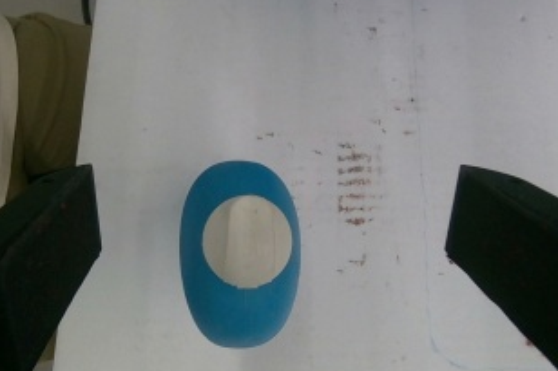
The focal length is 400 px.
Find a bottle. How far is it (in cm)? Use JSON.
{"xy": [241, 323], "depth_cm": 16.5}
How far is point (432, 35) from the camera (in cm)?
37.4
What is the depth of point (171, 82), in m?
0.350
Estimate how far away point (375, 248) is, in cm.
33.5
